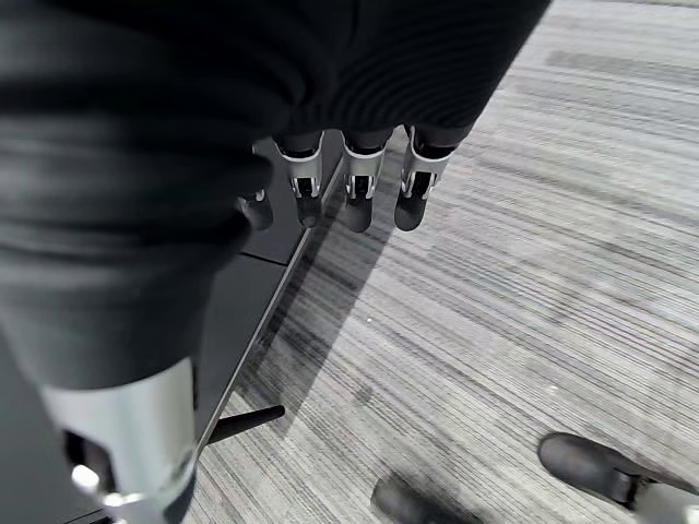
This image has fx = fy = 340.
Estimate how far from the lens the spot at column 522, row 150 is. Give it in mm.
606
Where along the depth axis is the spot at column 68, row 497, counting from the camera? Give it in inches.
16.6
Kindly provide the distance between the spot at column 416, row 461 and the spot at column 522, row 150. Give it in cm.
56.7
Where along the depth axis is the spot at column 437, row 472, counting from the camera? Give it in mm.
584
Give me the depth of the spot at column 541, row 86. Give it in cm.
60.9
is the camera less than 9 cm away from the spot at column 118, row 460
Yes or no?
Yes.
